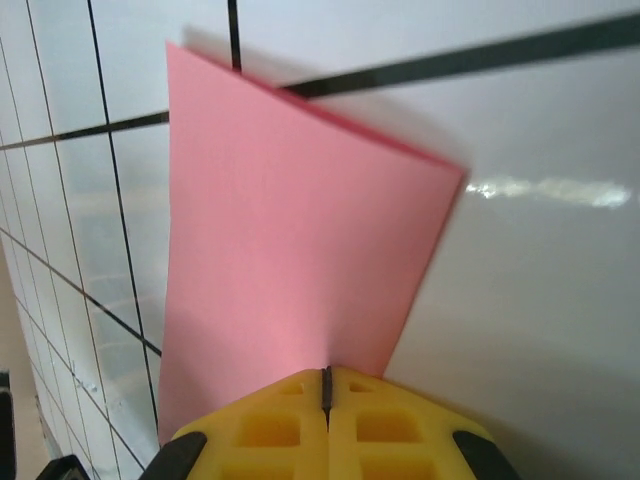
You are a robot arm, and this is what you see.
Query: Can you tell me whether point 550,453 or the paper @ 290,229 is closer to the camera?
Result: Point 550,453 is closer.
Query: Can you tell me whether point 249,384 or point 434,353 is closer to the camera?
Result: Point 434,353 is closer.
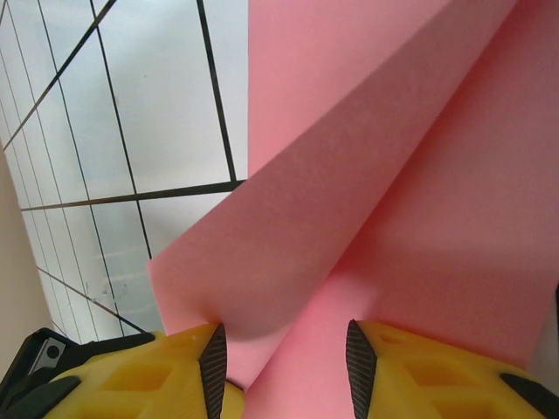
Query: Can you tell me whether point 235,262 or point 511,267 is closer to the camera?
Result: Point 511,267 is closer.
